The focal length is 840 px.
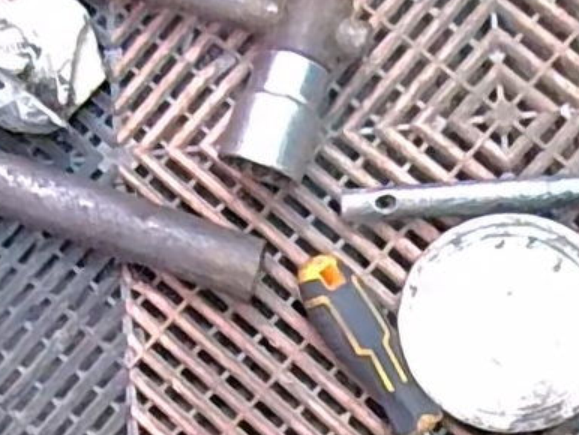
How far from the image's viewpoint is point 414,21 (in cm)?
44.9

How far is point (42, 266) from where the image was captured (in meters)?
0.450

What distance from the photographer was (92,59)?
45.0 centimetres

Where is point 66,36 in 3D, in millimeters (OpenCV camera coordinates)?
(-119, -96, 450)

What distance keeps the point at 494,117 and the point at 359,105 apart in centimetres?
6.8

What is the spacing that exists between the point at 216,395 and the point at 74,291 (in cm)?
9.6

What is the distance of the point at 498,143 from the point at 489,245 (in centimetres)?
5.6

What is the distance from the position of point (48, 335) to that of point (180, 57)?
0.545ft

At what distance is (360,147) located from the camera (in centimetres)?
44.1

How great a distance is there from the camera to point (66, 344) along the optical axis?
44.2 centimetres

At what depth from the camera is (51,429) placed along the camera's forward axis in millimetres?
437

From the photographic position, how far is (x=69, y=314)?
444 mm

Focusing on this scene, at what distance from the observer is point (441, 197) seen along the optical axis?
415 mm

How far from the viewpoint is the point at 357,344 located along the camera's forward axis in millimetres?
398

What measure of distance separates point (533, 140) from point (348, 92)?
3.78 inches

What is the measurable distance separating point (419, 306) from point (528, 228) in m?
0.064

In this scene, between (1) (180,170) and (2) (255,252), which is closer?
(2) (255,252)

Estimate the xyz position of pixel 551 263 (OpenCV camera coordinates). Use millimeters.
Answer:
(125, 22, 412)

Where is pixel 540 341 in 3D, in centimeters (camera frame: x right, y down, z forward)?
(12.0, 6.0, 40.9)

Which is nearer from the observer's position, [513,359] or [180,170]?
[513,359]
